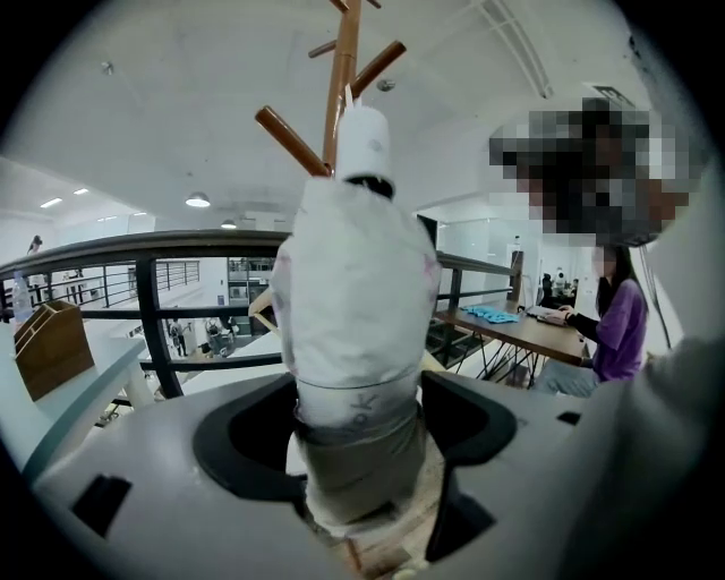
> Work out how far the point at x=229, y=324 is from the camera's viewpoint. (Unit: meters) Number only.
5.912
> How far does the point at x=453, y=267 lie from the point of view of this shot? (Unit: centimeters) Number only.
94.8
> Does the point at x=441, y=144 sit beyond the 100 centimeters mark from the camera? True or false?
True.
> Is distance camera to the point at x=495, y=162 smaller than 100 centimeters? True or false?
False.
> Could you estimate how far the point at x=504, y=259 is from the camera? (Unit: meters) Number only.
3.465
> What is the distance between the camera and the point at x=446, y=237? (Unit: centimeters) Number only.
468.1
